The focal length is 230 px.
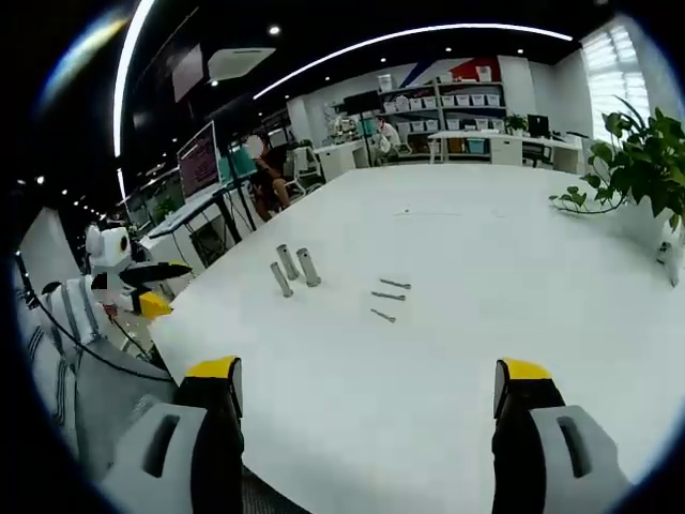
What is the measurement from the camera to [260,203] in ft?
7.291

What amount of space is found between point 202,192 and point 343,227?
0.577 metres

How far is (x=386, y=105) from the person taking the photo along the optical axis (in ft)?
14.469

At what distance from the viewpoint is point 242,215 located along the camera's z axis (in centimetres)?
194.3

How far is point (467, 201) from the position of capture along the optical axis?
1.750ft

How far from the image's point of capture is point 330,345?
26.6 cm

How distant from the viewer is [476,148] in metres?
3.920

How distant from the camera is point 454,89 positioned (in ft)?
11.479

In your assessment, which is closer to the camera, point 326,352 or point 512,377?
point 512,377

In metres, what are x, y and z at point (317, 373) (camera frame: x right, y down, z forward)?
(-0.046, 0.128, 0.235)

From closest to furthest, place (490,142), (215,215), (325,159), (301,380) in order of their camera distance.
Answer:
1. (301,380)
2. (215,215)
3. (490,142)
4. (325,159)

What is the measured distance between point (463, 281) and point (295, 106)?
6496 millimetres

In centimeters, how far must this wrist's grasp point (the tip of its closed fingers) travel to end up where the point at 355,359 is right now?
12.7

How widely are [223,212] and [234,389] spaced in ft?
3.103

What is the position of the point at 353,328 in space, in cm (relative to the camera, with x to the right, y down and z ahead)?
(-0.5, 8.5, 28.3)

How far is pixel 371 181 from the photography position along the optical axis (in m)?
0.881

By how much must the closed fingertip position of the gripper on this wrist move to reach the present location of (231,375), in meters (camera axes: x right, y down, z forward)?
(-0.059, -0.012, -0.046)

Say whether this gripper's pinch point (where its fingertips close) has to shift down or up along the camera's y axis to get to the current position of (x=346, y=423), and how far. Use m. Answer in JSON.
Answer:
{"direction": "down", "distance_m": 0.094}

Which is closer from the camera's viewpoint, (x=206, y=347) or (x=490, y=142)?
(x=206, y=347)

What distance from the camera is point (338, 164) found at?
3308 mm

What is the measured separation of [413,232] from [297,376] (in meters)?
0.346

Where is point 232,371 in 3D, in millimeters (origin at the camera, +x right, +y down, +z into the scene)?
(-57, 50, 83)

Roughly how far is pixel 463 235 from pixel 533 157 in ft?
12.253

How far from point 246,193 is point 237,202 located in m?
0.173

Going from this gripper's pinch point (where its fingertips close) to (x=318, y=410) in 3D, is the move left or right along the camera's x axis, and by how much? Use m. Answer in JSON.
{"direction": "left", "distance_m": 0.044}

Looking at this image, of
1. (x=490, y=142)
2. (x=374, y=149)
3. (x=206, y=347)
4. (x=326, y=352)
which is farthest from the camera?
(x=374, y=149)

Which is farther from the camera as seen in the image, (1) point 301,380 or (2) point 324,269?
(2) point 324,269
